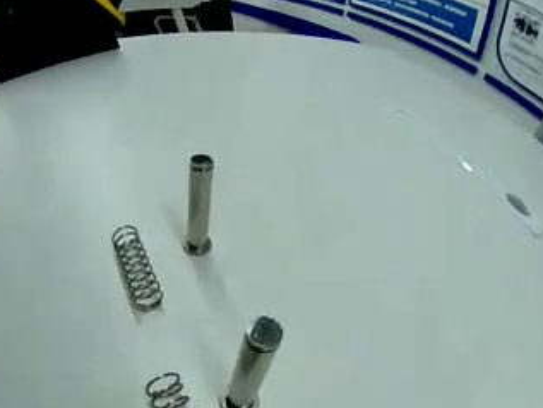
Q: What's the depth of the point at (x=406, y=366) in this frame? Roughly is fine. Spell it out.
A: Seventeen centimetres.
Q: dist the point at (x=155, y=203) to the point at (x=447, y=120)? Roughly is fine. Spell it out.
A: Fifty-two centimetres.
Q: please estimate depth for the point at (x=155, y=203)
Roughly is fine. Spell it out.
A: Twenty-three centimetres.
